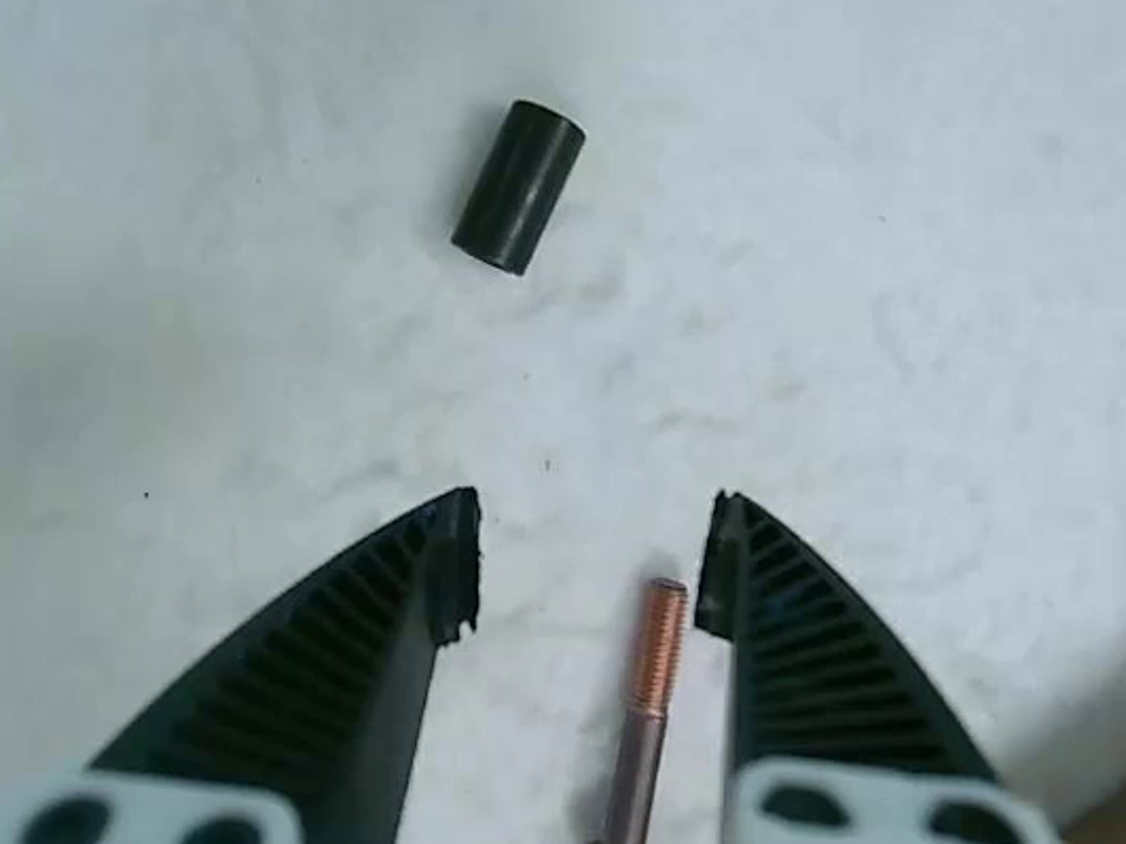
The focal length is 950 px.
the bolt @ x=638, y=749 observed depth: 218 mm
the sleeve @ x=521, y=185 width: 17 mm
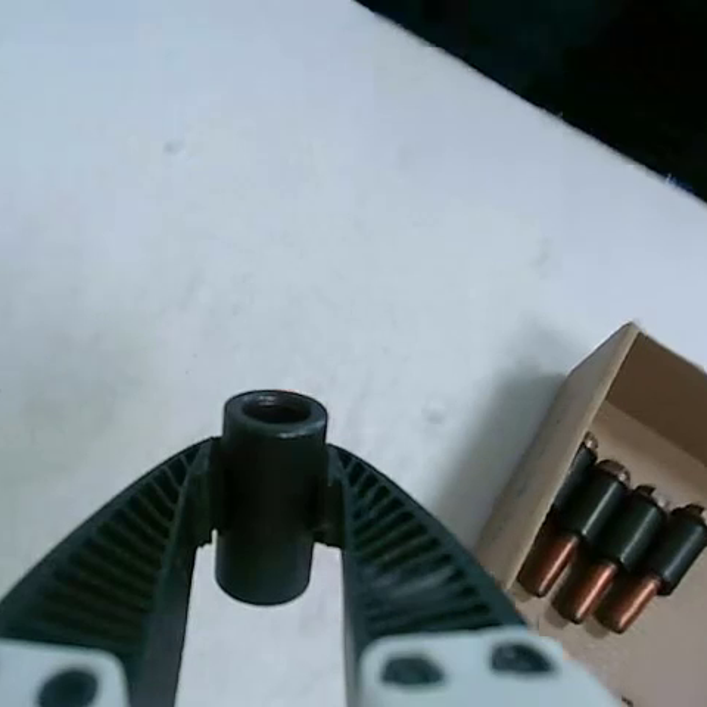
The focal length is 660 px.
the black sleeve @ x=273, y=508 observed depth: 126 mm
the black sleeve @ x=273, y=508 width: 20 mm
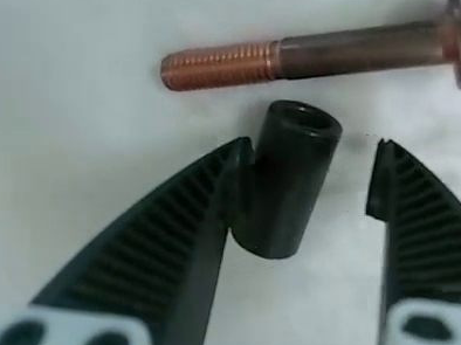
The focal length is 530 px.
the copper bolt @ x=332, y=52 observed depth: 121 mm
the short black sleeve @ x=286, y=192 width: 18 mm
